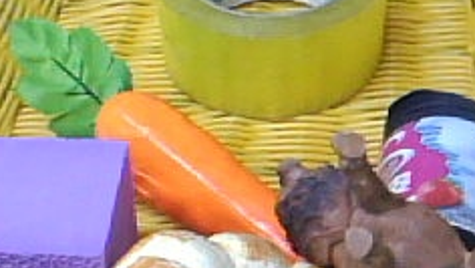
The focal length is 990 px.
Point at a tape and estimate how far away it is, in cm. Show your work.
Pixel: (250, 59)
Endpoints: (160, 19), (385, 3)
Size in pixels = √((385 − 160)² + (19 − 3)²) = 226 px
Actual size ≈ 10.4 cm
Distance = focal length × actual size ÷ size in pixels = 990 × 10.4 ÷ 226 = 45.6 cm
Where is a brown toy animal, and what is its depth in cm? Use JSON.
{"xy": [389, 242], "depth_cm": 31.0}
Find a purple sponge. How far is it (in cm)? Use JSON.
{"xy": [37, 222], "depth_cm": 33.1}
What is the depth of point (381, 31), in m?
0.473
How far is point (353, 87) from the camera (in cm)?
47.2
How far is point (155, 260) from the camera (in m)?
0.302
